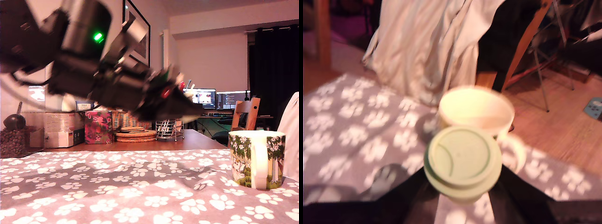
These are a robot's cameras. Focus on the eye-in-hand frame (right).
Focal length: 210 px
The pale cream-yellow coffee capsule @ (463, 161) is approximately 1.3 inches in width.
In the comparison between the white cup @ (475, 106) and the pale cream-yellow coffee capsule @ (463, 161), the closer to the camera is the pale cream-yellow coffee capsule.
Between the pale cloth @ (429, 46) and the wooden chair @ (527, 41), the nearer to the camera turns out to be the pale cloth.
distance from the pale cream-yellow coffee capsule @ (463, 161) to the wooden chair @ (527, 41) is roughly 25.7 inches
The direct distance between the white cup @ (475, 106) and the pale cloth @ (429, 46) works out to 10.9 inches.
